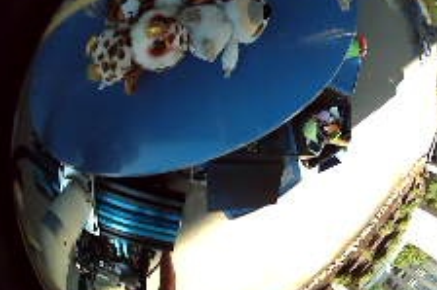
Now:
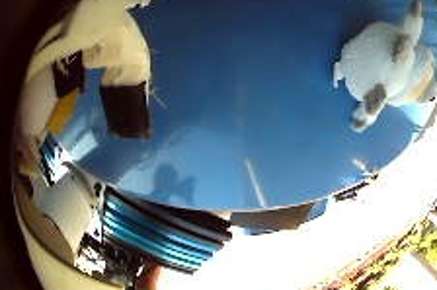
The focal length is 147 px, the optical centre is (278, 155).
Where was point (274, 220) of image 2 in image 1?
[246, 198]
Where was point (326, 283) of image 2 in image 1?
[344, 255]
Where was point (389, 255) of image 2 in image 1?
[398, 214]
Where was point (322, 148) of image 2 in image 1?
[206, 108]
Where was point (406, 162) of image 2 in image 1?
[383, 119]
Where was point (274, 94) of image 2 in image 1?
[157, 86]
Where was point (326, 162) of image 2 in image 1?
[215, 117]
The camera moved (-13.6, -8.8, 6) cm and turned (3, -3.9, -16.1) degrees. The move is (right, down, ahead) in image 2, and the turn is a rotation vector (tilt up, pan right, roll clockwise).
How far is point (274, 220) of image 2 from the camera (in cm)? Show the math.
In image 1: (246, 198)
Lens distortion: small
With the camera's turn undone = (246, 198) rotated by (-3, 3.9, 16.1) degrees = (244, 196)
Disparity in x = 244 − 274 = -30 px
Pixels from centre = 244 − 278 = -34 px
Depth = (focal length × move right − pixels from centre × move ahead) ÷ disparity = (147 × (-13.6) − (-34) × 6) ÷ (-30) = (-1999.2 − (-204)) ÷ (-30) = -1795.2 ÷ (-30) = 59.8 cm
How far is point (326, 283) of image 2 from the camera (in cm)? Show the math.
In image 1: (344, 255)
Lens distortion: too large to triangulate
Estimated depth ≈ 306.5 cm
